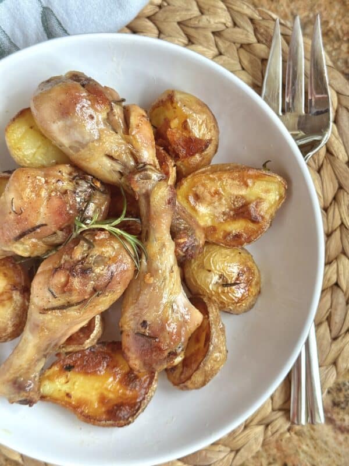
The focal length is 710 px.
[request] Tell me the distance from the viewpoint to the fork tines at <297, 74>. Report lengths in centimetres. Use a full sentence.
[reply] In this image, the depth of the fork tines at <297, 74> is roughly 36.1 cm.
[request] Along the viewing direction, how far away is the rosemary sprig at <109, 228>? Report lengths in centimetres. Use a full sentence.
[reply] The rosemary sprig at <109, 228> is at a depth of 30.3 cm.
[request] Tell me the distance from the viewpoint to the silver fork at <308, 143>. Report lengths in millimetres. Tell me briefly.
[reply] The depth of the silver fork at <308, 143> is 364 mm.
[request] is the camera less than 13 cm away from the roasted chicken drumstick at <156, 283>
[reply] no
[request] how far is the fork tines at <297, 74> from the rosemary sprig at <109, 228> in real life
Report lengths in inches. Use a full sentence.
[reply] The straight-line distance between the rosemary sprig at <109, 228> and the fork tines at <297, 74> is 5.2 in.
